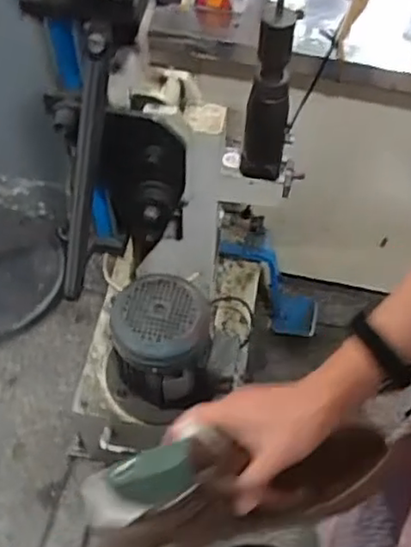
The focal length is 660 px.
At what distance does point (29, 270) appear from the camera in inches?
63.59

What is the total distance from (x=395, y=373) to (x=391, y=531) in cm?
20.6

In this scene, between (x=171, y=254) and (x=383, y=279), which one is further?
(x=383, y=279)

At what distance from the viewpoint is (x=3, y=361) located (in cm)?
150.3

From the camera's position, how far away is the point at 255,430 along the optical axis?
0.543 m

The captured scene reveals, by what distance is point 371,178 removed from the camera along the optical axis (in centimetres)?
128.1

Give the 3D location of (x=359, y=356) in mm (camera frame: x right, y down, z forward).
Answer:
(123, 66, 521)

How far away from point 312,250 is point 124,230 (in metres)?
0.506

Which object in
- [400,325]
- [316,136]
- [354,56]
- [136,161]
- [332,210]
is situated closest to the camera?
[400,325]

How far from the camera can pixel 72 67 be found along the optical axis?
866mm

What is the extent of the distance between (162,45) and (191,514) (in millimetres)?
798

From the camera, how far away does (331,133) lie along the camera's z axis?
1199mm

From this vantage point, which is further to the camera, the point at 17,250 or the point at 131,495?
the point at 17,250

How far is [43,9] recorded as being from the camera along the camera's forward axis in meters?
0.802

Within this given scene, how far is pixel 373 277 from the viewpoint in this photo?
5.148 ft

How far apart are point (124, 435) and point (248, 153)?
22.61 inches

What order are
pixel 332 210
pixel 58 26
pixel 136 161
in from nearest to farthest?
1. pixel 58 26
2. pixel 136 161
3. pixel 332 210

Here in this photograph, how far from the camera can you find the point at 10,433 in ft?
4.675

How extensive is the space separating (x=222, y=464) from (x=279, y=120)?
52.2cm

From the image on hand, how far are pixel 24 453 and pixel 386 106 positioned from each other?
3.232 feet

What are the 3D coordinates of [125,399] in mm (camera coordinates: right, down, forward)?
(-144, 230, 1186)

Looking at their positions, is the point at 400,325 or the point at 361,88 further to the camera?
the point at 361,88

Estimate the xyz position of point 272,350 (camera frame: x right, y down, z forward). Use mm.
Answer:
(162, 186, 1568)
